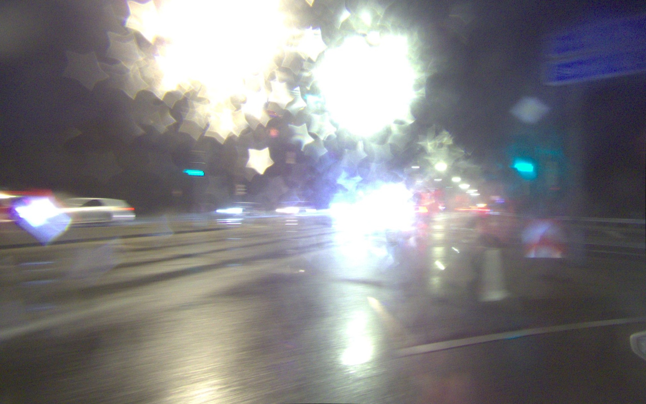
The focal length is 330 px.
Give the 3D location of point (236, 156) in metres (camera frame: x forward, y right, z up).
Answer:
(53.64, -14.43, 7.46)

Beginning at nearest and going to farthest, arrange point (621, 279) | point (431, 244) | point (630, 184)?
point (621, 279) → point (630, 184) → point (431, 244)

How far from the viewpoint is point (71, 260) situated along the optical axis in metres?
6.93

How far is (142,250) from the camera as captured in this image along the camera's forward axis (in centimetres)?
827

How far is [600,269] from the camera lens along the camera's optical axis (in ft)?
25.4

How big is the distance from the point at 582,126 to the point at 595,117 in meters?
0.42

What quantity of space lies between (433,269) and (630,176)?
17.1ft

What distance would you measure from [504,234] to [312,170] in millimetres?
61691

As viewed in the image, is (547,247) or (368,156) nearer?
(547,247)

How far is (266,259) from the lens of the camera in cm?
765

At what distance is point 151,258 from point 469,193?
44555 millimetres

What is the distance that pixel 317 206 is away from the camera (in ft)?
205

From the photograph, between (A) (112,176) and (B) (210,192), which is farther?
(B) (210,192)

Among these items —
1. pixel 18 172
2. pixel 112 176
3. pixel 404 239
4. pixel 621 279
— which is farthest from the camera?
pixel 112 176

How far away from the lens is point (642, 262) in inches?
338

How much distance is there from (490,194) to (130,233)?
43.4m

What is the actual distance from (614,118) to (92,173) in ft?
142

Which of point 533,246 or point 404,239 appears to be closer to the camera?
point 533,246

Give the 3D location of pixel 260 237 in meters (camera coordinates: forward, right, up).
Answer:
(12.08, -2.36, -1.15)

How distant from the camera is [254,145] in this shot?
52.5 m

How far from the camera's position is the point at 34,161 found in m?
26.8

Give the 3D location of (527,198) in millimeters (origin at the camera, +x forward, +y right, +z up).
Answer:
(9708, 5925, 176)

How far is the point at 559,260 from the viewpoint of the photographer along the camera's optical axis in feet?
25.3
